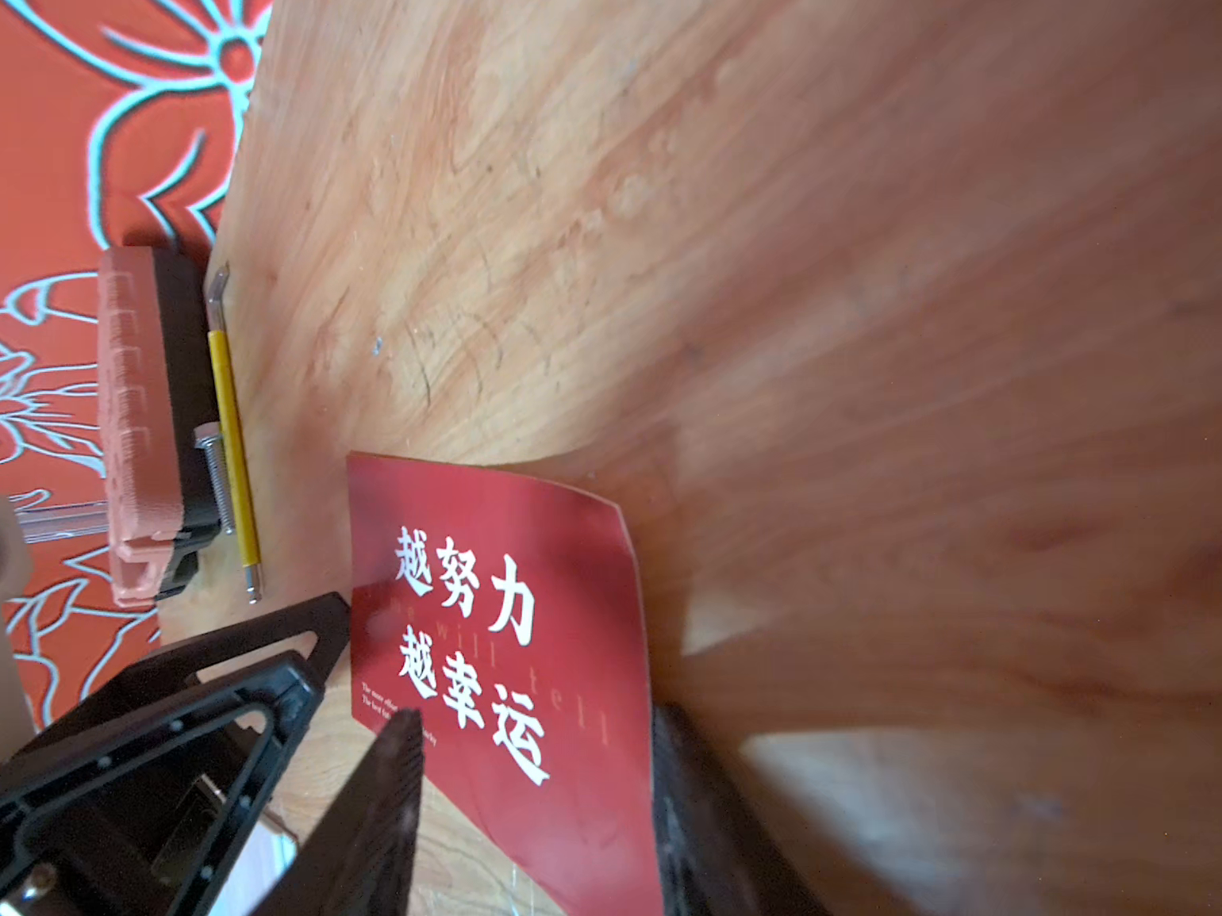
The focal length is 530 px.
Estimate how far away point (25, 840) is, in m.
0.144
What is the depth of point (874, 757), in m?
0.072
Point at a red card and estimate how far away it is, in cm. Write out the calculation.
Pixel: (498, 622)
Endpoints: (489, 470), (510, 856)
Span in the image = sqrt((510 - 489)^2 + (856 - 470)^2) = 387 px
Physical span ≈ 9.2 cm
Depth = focal length * physical span / span in the image = 530 * 9.2 / 387 = 12.6 cm
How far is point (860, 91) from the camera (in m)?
0.069
